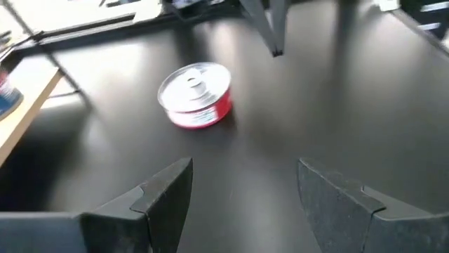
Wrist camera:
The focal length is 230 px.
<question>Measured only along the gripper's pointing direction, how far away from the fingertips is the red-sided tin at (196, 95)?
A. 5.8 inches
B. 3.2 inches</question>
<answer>A.</answer>
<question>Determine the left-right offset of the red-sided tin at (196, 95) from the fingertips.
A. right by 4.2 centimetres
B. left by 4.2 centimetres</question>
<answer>B.</answer>
